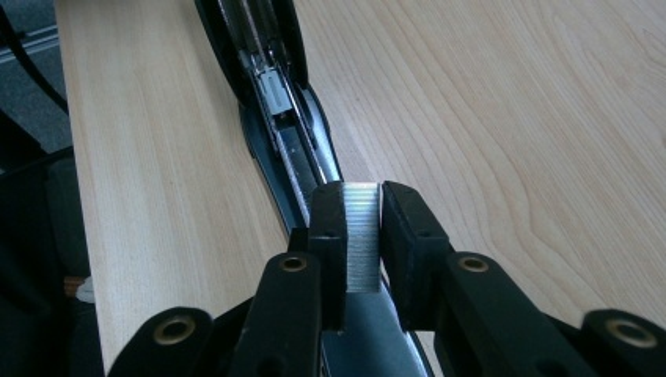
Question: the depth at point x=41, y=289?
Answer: 253 millimetres.

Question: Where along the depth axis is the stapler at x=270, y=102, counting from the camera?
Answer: 188 millimetres.

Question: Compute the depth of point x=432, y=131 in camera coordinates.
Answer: 223 millimetres.

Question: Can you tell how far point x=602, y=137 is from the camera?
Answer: 215 millimetres.

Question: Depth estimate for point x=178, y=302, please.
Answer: 192 millimetres.

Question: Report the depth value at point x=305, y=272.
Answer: 69 millimetres.

